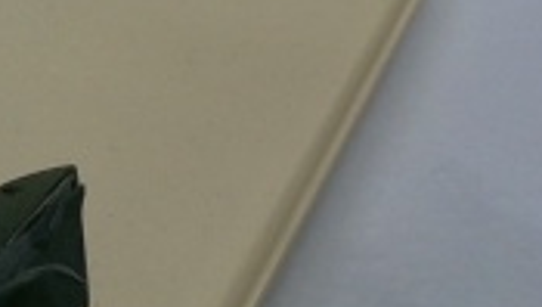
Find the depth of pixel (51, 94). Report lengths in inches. 7.5 in, roughly.
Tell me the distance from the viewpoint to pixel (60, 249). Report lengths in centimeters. About 8.7 cm.
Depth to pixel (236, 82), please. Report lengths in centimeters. It's 19.3 cm away.
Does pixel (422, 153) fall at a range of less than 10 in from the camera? Yes
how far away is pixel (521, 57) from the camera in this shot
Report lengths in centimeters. Estimated at 20.2 cm.
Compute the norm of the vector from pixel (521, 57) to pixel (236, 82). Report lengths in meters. It comes to 0.086 m.
